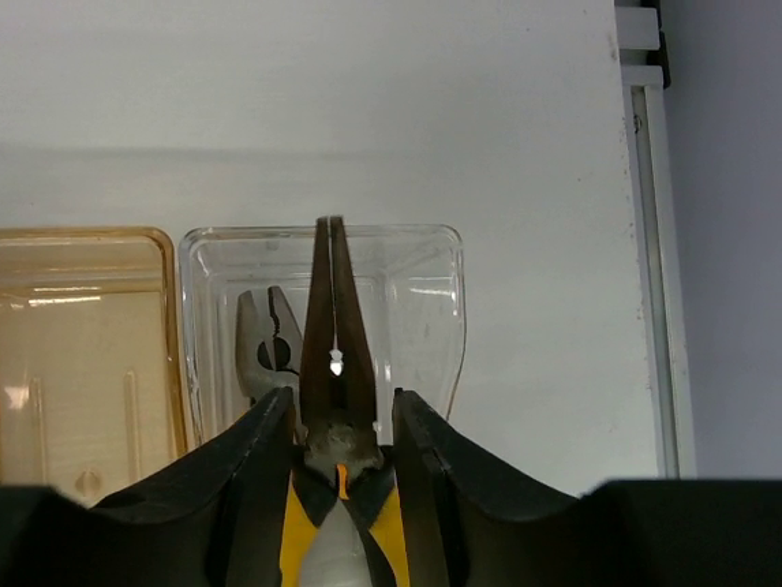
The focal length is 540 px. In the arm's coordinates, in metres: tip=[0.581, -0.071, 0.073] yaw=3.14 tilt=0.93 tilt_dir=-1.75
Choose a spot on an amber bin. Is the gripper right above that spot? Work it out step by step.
Amber bin: pixel (45, 243)
Going straight down, the gripper lands at: (340, 400)
Error right in the image ≈ -0.091 m
Error up in the image ≈ 0.051 m
Image right, in the arm's axes = (cos(yaw), sin(yaw)) = (cos(3.14), sin(3.14)) = (-1.000, 0.002)
Image up, in the arm's axes = (-sin(yaw), cos(yaw)) = (-0.002, -1.000)
Move = error right × image right + error up × image up = -0.091 × (-1.000, 0.002) + 0.051 × (-0.002, -1.000) = (0.091, -0.051) m
New position = tip + move = (0.581, -0.071) + (0.091, -0.051) = (0.672, -0.122) m
Distance to move = √(0.091² + (-0.051)²) = 0.104 m
Lined up (within 0.02 m)? 0.104 ≥ 0.02, so no
